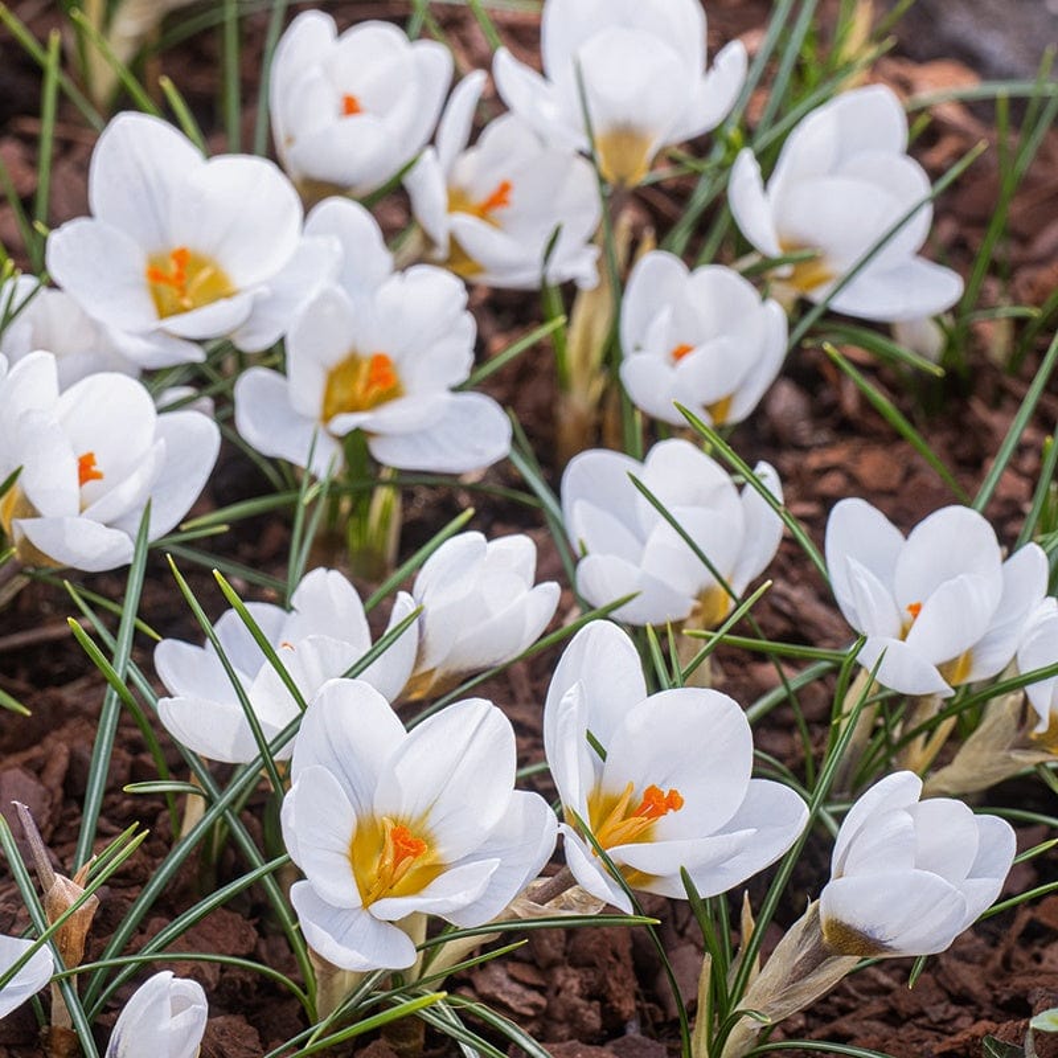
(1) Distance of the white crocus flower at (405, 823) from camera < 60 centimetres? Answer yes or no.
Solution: yes
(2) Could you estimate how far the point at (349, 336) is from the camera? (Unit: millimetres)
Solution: Roughly 452 millimetres.
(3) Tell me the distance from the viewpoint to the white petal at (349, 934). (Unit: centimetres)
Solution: 34.7 centimetres, roughly.
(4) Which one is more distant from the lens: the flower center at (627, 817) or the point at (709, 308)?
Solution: The point at (709, 308), it's more distant.
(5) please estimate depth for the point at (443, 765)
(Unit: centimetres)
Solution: Depth: 35.8 centimetres.
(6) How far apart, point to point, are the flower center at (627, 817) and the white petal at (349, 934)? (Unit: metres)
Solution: Around 0.052 metres, point to point.
